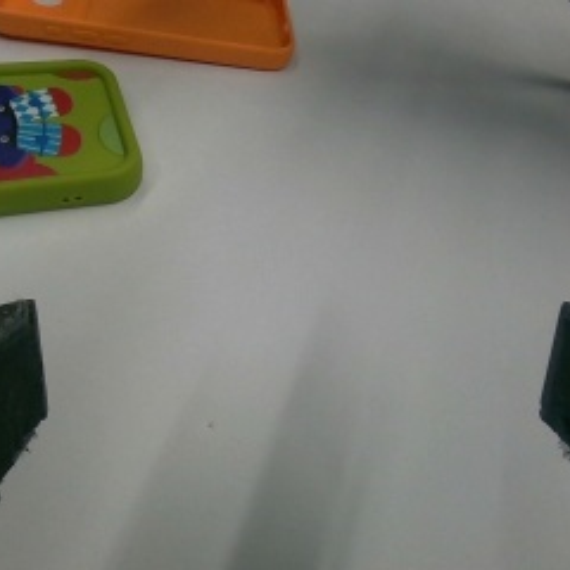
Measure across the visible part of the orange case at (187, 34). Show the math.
Physical span: about 14.1 cm
Edge pixels: (5, 34), (290, 34)
Apparent span = 290 - 5 = 285 px
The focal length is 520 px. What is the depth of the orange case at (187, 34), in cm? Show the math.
Distance from the camera = focal length * physical span / apparent span = 520 * 14.1 / 285 = 25.7 cm
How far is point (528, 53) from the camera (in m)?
0.32
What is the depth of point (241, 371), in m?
0.16
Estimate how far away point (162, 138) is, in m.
0.22
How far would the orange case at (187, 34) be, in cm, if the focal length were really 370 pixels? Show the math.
Distance from the camera = focal length * physical span / apparent span = 370 * 14.1 / 285 = 18.3 cm
